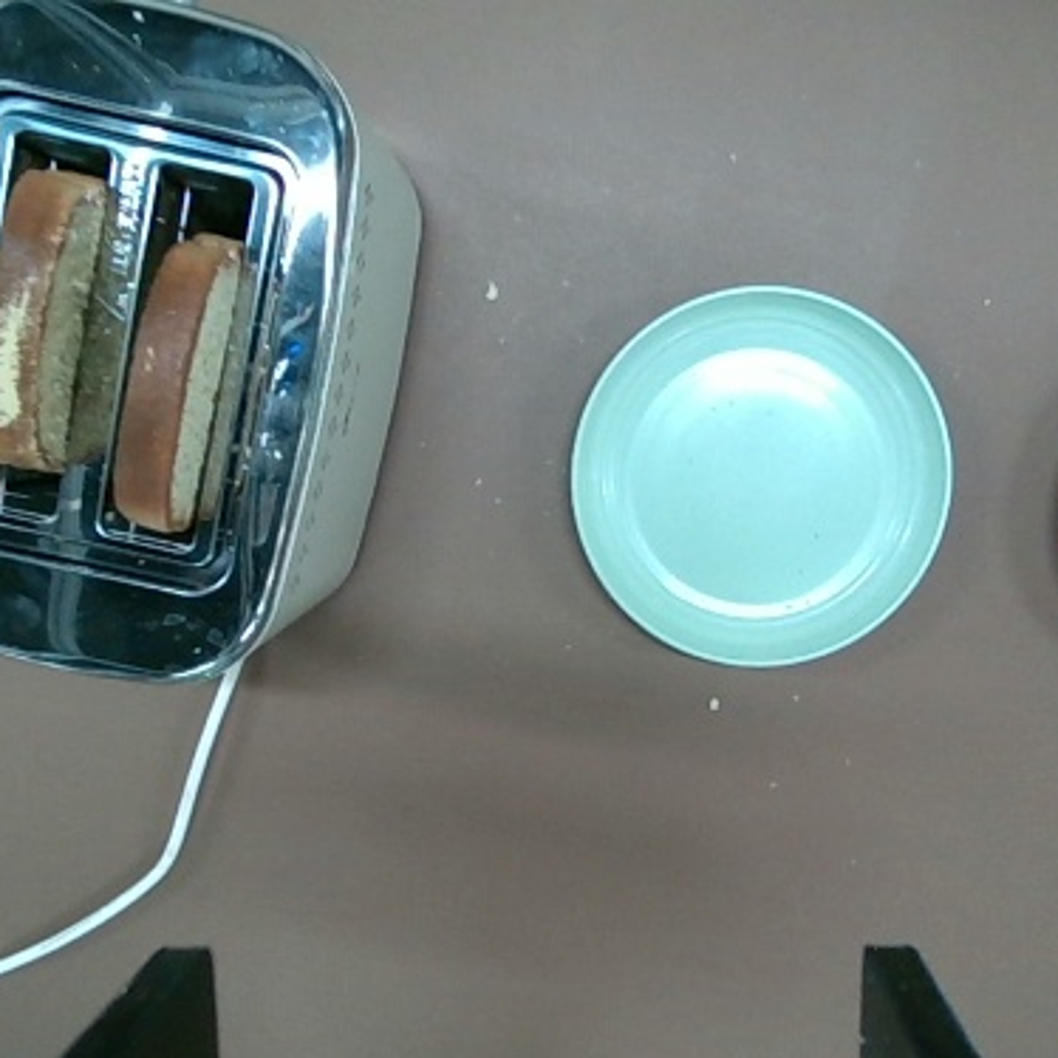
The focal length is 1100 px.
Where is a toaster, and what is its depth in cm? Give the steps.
Location: (216, 131)
Edge pixels: (99, 670), (200, 10)
Size in pixels = √((200 - 99)² + (670 - 10)²) = 668 px
Real size ≈ 24.5 cm
Depth = focal length × real size / size in pixels = 1100 × 24.5 / 668 = 40.3 cm
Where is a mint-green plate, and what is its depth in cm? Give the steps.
Location: (762, 465)
Edge pixels: (741, 288), (783, 662)
Size in pixels = √((783 - 741)² + (662 - 288)²) = 376 px
Real size ≈ 19.8 cm
Depth = focal length × real size / size in pixels = 1100 × 19.8 / 376 = 57.9 cm
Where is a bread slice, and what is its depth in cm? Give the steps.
Location: (185, 329)
Edge pixels: (144, 528), (203, 237)
Size in pixels = √((203 - 144)² + (528 - 237)²) = 297 px
Real size ≈ 10.1 cm
Depth = focal length × real size / size in pixels = 1100 × 10.1 / 297 = 37.4 cm
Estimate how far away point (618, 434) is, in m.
0.58
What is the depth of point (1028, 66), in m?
0.57
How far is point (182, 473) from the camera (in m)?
0.38
